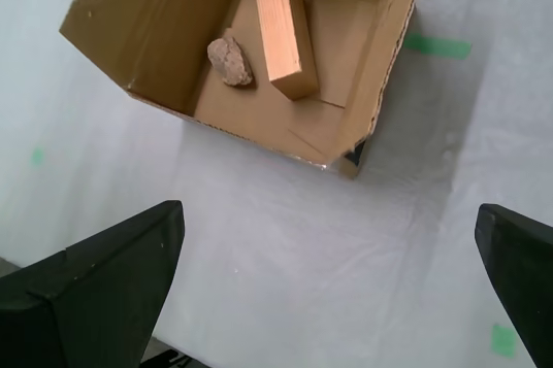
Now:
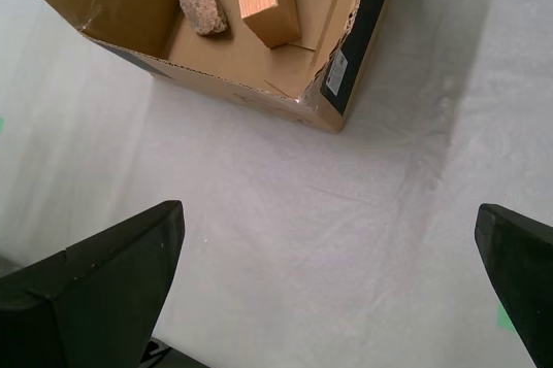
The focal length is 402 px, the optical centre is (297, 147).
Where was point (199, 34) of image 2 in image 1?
[226, 84]
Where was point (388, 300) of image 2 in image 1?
[397, 326]
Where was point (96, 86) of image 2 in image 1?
[130, 124]
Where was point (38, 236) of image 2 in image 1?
hidden
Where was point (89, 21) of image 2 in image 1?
[133, 80]
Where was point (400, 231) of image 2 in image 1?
[408, 267]
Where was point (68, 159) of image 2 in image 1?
[106, 191]
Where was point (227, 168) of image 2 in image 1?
[254, 206]
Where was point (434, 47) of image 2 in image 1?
[438, 105]
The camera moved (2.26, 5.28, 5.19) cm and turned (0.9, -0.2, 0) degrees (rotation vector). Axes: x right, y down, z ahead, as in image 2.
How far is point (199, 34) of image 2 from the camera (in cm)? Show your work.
Match in image 1: (226, 84)
Lens distortion: small
Corrected for the turn = (226, 84) rotated by (-0.9, 0.2, 0) degrees = (228, 90)
Shift in y = 90 − 34 = 56 px
Pixels from centre = 90 − 147 = -57 px
Depth = (focal length × move down − pixels from centre × move ahead) / shift = (402 × 5.28 − (-57) × 5.19) / 56 = (2122.56 − (-295.83)) / 56 = 2418.39 / 56 = 43.2 cm
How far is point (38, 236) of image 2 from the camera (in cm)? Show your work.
Match in image 1: hidden, so can't triangulate
Depth ≈ 46.3 cm
